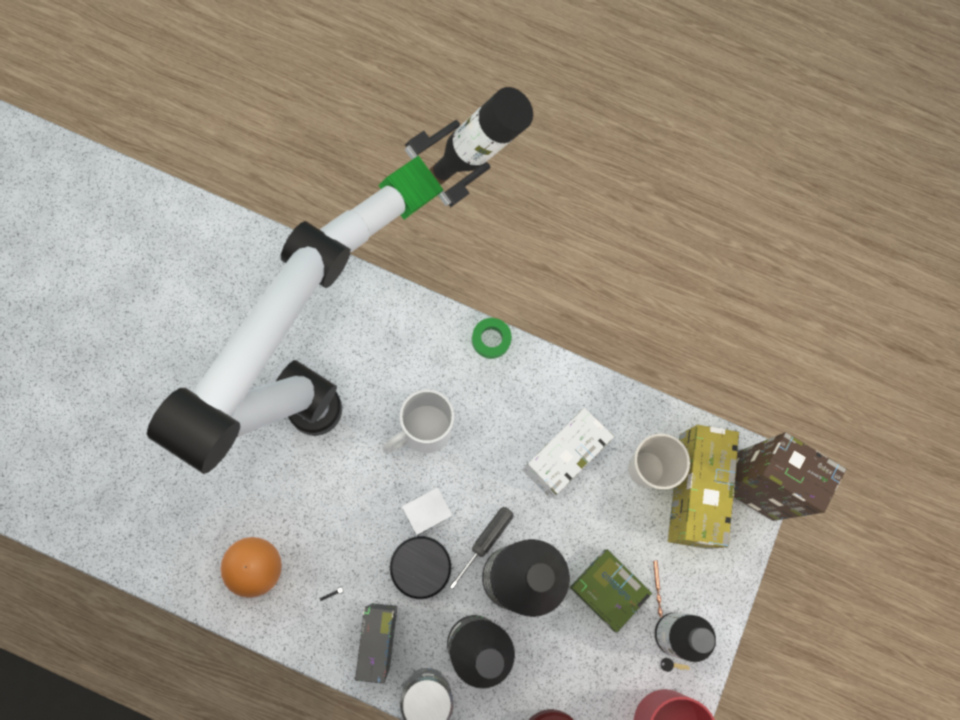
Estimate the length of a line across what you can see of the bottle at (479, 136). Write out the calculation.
Physical size ≈ 5.8 cm
Edge pixels: (466, 121), (495, 153)
Size in pixels = √((495 - 466)² + (153 - 121)²) = 43 px
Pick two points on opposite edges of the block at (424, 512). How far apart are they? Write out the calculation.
Physical size ≈ 5.4 cm
Edge pixels: (410, 520), (444, 502)
Size in pixels = √((444 - 410)² + (520 - 502)²) = 38 px
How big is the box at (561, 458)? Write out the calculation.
Physical size ≈ 12.2 cm
Edge pixels: (536, 484), (598, 422)
Size in pixels = √((598 - 536)² + (484 - 422)²) = 88 px
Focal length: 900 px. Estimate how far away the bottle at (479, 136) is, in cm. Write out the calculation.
Distance from the camera = focal length · physical size / size in pixels = 900 · 5.8 / 43 = 121.4 cm
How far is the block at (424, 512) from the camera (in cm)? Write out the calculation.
Distance from the camera = focal length · physical size / size in pixels = 900 · 5.4 / 38 = 127.9 cm
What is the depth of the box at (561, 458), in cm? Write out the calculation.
Distance from the camera = focal length · physical size / size in pixels = 900 · 12.2 / 88 = 124.8 cm
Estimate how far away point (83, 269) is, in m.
1.335
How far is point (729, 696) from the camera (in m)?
1.928
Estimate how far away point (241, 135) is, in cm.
216.4
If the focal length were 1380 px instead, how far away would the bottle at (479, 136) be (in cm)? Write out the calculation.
Distance from the camera = focal length · physical size / size in pixels = 1380 · 5.8 / 43 = 186.1 cm
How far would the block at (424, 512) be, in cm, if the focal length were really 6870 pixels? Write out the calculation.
Distance from the camera = focal length · physical size / size in pixels = 6870 · 5.4 / 38 = 976.3 cm
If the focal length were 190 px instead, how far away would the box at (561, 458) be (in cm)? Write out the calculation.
Distance from the camera = focal length · physical size / size in pixels = 190 · 12.2 / 88 = 26.3 cm
